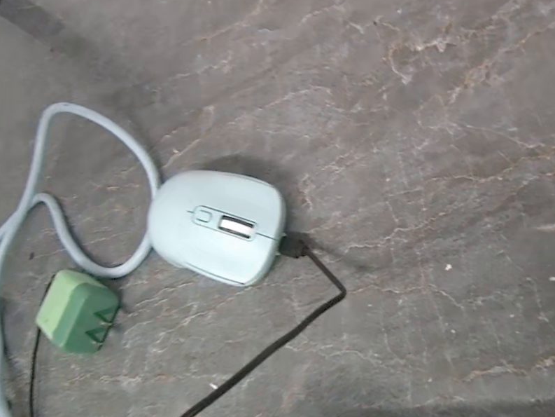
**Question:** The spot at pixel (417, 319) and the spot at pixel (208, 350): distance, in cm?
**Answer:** 13.3 centimeters

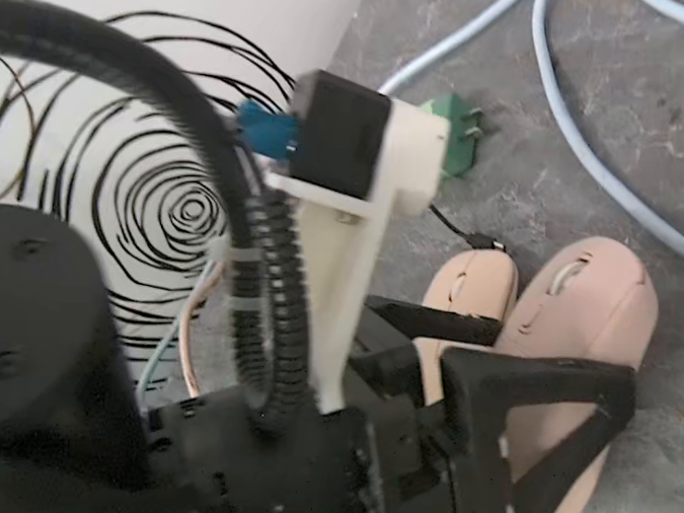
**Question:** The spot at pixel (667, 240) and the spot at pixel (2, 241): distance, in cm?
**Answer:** 23.7 centimeters

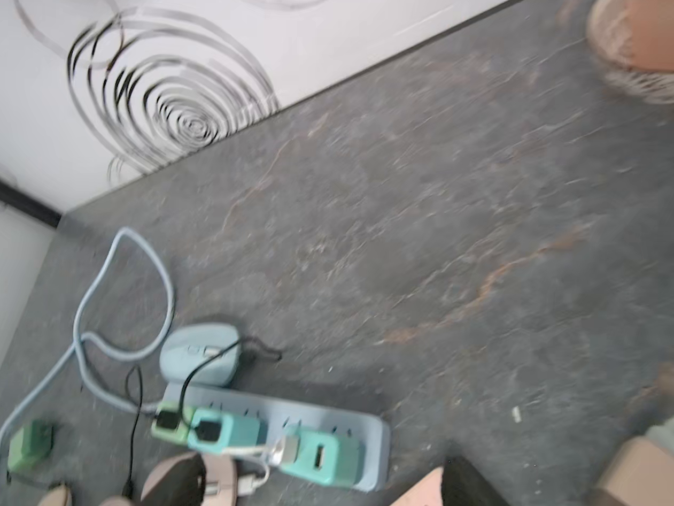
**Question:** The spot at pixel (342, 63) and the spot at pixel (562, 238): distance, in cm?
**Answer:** 35.5 centimeters

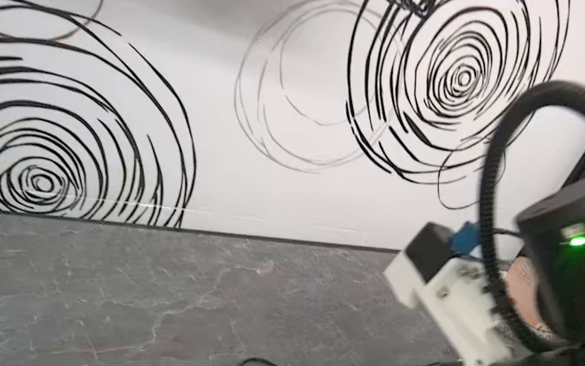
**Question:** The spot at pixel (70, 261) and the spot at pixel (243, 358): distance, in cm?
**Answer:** 18.5 centimeters

